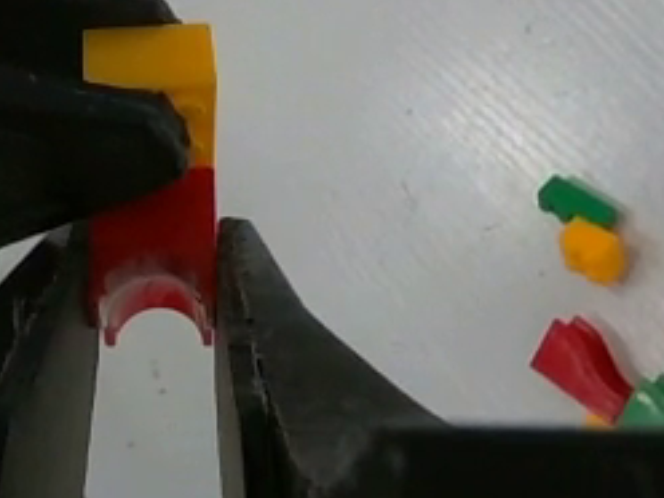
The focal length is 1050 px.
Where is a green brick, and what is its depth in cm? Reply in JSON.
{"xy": [563, 196], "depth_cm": 34.5}
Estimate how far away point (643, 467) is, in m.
0.033
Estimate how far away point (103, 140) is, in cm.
11.9
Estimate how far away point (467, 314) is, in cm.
37.7
